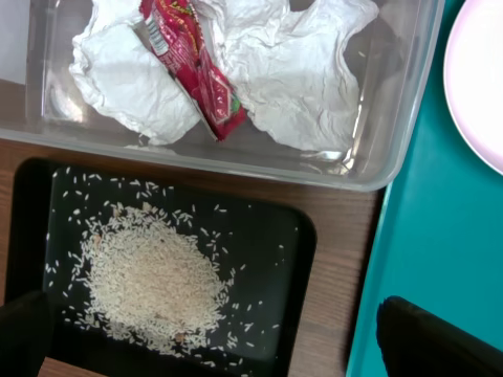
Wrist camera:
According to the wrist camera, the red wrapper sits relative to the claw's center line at 2.6 inches up.
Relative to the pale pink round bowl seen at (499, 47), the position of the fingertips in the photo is lower.
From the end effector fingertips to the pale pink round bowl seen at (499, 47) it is 11.5 inches.
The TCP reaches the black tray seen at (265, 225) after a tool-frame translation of 1.7 inches to the right, 3.5 inches down and 7.4 inches forward.
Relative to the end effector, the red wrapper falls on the left.
